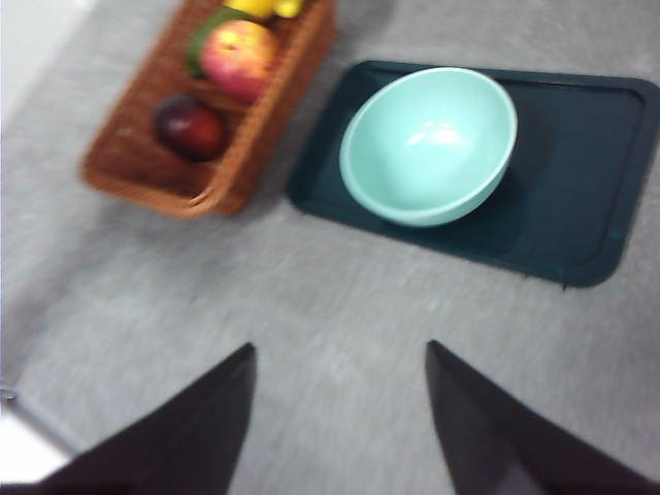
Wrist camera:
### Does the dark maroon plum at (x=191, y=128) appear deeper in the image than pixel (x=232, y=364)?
Yes

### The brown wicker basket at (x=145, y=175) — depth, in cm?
In camera coordinates, the brown wicker basket at (x=145, y=175) has a depth of 50.0 cm.

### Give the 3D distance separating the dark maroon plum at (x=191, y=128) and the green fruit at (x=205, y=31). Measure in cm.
Straight-line distance, the dark maroon plum at (x=191, y=128) to the green fruit at (x=205, y=31): 11.0 cm.

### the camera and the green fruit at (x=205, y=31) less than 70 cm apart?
Yes

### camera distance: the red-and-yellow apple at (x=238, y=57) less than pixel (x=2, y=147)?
Yes

